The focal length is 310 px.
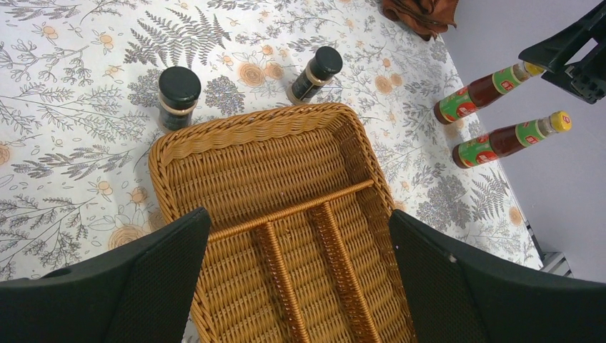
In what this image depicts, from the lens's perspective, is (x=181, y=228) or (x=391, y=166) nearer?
(x=181, y=228)

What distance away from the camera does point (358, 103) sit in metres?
0.55

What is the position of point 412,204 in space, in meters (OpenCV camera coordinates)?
(0.192, 0.052, 0.546)

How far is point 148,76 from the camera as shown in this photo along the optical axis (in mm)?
404

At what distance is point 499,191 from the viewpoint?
0.66 metres

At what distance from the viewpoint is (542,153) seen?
0.68 metres

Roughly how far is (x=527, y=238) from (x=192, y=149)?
27.76 inches

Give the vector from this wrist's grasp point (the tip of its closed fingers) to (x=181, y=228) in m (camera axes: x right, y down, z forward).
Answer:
(-0.043, 0.001, -0.036)

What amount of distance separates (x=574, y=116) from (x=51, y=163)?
0.87 metres

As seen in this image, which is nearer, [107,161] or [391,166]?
[107,161]

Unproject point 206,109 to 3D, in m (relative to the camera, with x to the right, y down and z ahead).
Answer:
(-0.137, -0.091, 0.427)

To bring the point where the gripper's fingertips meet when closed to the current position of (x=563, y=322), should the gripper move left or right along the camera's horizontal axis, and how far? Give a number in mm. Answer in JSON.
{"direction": "right", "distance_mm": 49}

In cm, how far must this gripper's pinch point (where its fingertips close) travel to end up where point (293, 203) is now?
29.0

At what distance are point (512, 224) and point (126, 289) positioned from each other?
2.497 feet

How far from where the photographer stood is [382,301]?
45.7 centimetres

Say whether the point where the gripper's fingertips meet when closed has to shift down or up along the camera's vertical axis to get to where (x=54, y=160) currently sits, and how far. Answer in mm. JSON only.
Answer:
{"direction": "up", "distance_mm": 35}

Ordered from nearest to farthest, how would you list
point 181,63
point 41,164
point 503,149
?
point 41,164, point 181,63, point 503,149

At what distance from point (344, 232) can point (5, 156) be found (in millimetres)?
412

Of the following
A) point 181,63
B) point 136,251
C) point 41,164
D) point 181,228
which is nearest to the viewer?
point 136,251

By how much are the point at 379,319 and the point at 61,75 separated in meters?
0.53

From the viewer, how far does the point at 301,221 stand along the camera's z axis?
43.5cm

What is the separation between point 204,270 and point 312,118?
0.25m

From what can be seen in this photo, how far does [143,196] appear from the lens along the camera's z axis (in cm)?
36.5

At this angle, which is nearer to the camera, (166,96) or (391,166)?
(166,96)

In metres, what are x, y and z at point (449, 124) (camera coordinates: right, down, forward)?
(0.305, -0.105, 0.643)

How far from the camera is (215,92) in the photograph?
0.44 m

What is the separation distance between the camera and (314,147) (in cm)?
47.4
